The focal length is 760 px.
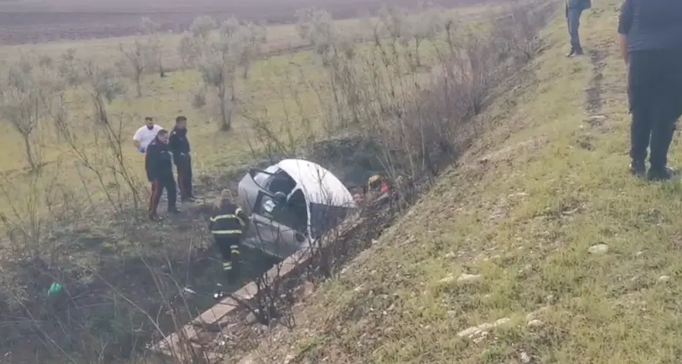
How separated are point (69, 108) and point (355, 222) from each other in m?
16.1

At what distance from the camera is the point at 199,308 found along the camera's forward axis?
396 inches

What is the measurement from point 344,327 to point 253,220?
553 centimetres

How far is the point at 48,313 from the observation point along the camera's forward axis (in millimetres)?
8617

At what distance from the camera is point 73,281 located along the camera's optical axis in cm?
1014

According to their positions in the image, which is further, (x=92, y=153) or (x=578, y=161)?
(x=92, y=153)

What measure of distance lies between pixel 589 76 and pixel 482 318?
8.86m

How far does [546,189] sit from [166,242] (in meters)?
6.29

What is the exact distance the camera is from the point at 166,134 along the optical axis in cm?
1194

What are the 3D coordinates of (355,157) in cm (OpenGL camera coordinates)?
(28, 47, -1439)

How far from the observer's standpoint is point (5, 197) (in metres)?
12.9

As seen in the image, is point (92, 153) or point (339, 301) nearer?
point (339, 301)

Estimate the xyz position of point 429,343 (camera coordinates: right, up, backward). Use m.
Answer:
(0.54, -0.99, -4.62)

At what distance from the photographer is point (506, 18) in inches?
1207

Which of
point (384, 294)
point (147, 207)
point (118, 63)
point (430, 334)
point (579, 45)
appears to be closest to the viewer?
point (430, 334)

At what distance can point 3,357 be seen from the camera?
9.12 m

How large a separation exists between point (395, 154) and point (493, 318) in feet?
20.8

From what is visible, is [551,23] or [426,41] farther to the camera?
[426,41]

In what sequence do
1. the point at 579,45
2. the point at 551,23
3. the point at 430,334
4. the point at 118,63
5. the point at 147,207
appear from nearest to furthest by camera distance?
1. the point at 430,334
2. the point at 147,207
3. the point at 579,45
4. the point at 551,23
5. the point at 118,63

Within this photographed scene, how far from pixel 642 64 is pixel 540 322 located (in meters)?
2.36

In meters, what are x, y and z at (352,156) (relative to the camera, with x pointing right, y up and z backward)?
(0.22, 0.49, -14.45)

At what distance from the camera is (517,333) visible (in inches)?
168

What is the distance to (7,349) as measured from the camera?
9.28 meters
